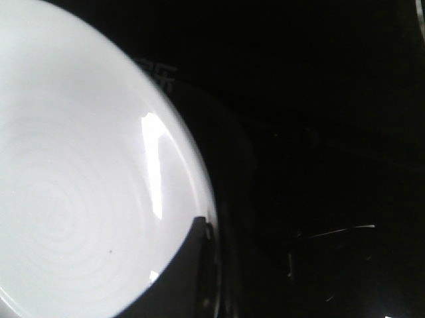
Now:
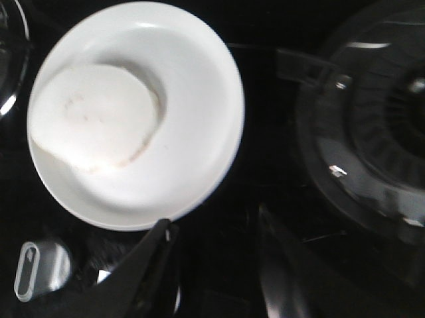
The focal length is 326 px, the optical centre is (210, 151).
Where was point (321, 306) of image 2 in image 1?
on the gripper
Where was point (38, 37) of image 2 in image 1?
out of view
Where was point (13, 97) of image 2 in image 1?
out of view
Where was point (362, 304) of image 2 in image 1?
on the gripper
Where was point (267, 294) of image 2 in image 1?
on the gripper
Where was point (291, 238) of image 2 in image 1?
on the gripper
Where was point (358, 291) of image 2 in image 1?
on the gripper
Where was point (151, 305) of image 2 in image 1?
on the gripper
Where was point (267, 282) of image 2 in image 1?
on the gripper
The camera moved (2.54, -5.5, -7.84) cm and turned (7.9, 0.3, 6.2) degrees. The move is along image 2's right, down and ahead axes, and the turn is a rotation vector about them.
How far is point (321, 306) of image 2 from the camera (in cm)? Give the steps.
In image 1: it moves with the camera, so can't triangulate
Estimated depth ≈ 6.3 cm
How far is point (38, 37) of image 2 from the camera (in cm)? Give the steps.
In image 1: out of view, so can't triangulate
Estimated depth ≈ 30.7 cm
